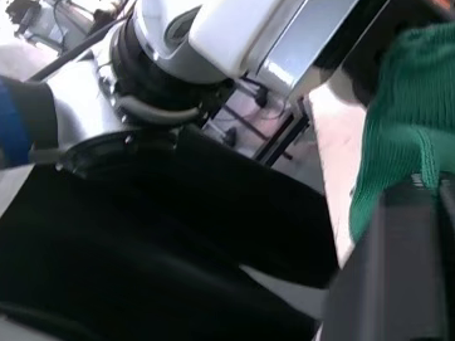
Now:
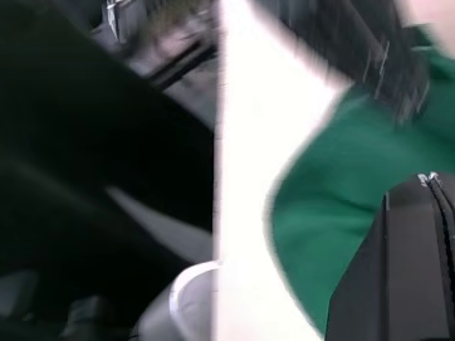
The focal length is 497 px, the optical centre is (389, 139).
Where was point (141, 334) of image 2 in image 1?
out of view
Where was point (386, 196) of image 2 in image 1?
on the gripper
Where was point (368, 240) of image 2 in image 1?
on the gripper
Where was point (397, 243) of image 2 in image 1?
on the gripper
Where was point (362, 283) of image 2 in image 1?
on the gripper
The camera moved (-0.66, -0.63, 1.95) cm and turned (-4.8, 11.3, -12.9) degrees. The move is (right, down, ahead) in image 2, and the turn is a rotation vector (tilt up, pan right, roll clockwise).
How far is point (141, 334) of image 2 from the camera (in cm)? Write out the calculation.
Same point in image 1: out of view, so can't triangulate
Depth ≈ 39.8 cm
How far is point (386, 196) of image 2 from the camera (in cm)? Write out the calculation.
Same point in image 1: it moves with the camera, so can't triangulate
Depth ≈ 8.2 cm
